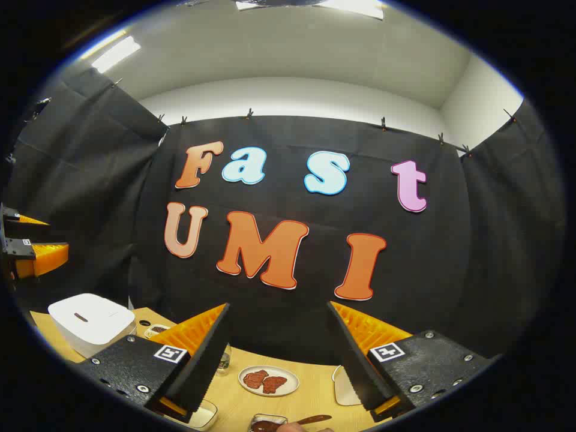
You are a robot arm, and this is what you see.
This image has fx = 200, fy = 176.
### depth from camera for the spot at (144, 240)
Roughly 873 millimeters.

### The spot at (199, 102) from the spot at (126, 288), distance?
Roughly 1723 millimeters.

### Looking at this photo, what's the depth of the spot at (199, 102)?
Roughly 1254 millimeters.

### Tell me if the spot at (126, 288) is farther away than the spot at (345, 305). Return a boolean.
True

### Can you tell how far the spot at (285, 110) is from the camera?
Roughly 1244 millimeters.

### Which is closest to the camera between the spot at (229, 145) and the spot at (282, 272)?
The spot at (282, 272).

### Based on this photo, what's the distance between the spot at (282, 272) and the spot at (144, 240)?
Roughly 821 millimeters.

